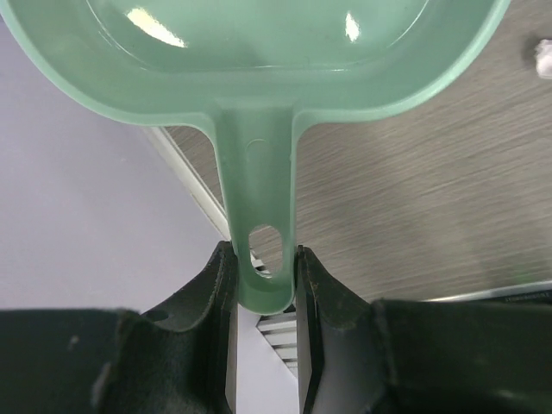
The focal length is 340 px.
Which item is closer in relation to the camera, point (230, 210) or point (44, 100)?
point (230, 210)

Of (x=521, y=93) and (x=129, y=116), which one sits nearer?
(x=129, y=116)

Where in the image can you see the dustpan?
(259, 52)

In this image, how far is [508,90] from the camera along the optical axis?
0.22 m

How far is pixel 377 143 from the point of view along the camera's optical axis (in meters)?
0.27

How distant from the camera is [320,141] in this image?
290 millimetres

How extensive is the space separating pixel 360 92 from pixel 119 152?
1.093ft

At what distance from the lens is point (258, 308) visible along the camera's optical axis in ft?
0.45

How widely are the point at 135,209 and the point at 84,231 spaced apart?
6.2cm

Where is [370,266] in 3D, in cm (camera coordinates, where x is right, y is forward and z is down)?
(9.6, 34.5, 5.9)

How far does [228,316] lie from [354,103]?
7.4 cm

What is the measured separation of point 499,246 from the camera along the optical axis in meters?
0.28

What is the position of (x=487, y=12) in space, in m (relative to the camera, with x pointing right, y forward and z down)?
(0.055, 0.087, -0.051)

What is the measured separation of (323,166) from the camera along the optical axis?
0.991ft

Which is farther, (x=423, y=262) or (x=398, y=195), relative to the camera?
(x=423, y=262)

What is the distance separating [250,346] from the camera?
45.5cm

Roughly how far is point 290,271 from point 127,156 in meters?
0.31

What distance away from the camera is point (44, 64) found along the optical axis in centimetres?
9.5
